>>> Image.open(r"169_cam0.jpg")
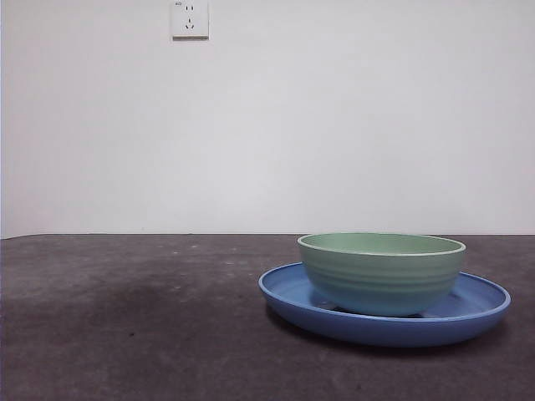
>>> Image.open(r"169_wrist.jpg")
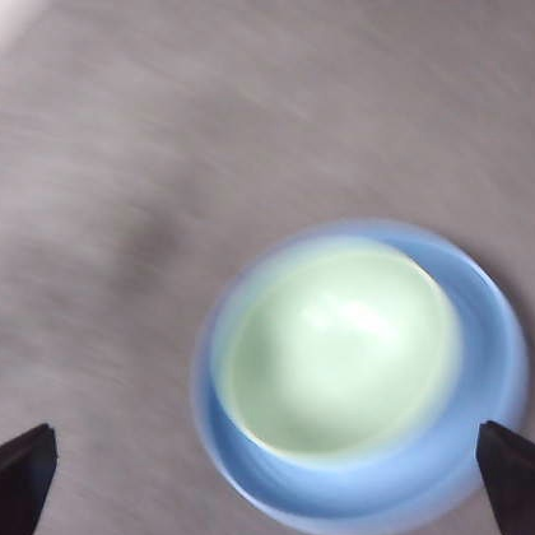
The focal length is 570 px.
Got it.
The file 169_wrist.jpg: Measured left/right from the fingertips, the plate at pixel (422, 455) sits 9.1 cm right.
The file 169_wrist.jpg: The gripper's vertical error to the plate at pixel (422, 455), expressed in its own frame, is 13.2 cm down.
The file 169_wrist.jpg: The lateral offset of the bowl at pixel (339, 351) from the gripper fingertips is 4.9 cm right.
